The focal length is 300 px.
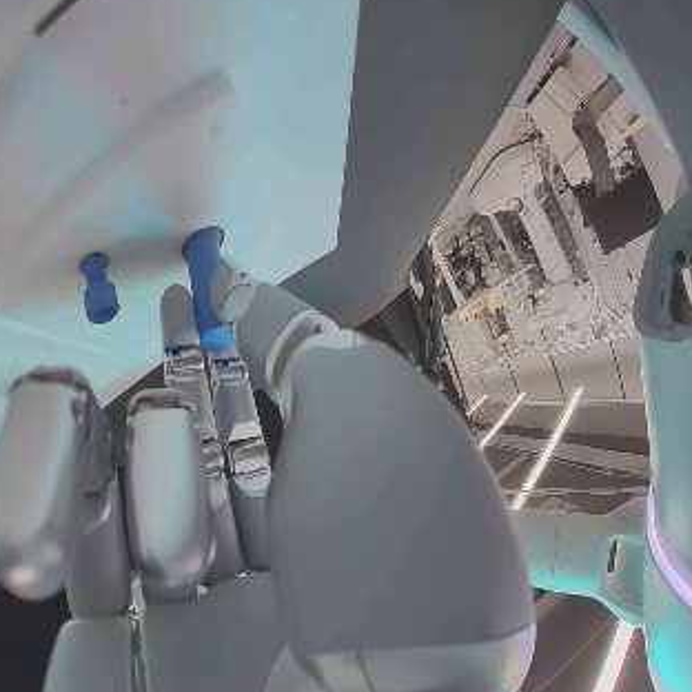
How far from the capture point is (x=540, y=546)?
0.339 m

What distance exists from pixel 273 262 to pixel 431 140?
0.130 meters

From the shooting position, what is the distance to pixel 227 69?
76 millimetres

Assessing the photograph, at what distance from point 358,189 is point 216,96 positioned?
12.3 centimetres

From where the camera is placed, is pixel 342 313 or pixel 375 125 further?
pixel 342 313

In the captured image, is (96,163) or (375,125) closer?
(96,163)

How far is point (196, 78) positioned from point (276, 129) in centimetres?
4.2

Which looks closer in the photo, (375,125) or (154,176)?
(154,176)

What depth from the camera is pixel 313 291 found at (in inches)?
12.02

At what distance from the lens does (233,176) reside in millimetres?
115

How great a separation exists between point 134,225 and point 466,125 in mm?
219

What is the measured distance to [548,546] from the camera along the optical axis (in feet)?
1.085

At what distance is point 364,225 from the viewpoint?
0.806 ft

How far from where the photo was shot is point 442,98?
0.157 metres

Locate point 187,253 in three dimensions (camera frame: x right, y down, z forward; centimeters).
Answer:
(-7.0, -3.5, 12.0)

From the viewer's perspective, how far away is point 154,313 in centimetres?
15.0

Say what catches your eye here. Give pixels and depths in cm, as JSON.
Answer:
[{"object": "blue peg", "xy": [205, 285], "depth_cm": 11.8}]

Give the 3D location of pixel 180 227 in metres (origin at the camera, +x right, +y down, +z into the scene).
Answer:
(-0.070, -0.043, 0.113)
